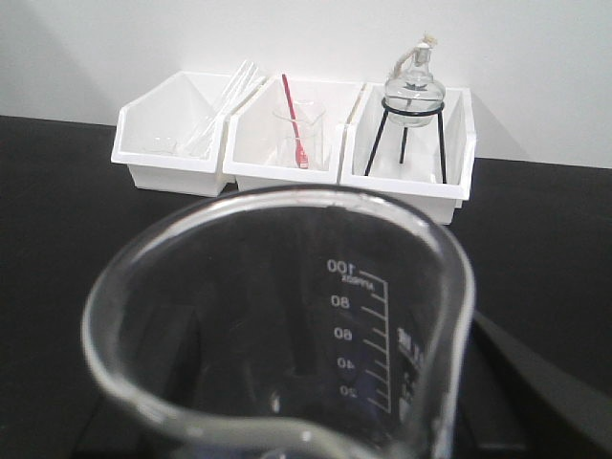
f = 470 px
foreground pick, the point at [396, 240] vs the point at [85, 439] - the point at [85, 439]
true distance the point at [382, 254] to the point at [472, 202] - 23 in
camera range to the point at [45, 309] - 19 in
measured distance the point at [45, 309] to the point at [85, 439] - 19 in
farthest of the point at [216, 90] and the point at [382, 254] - the point at [216, 90]
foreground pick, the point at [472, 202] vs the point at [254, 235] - the point at [254, 235]
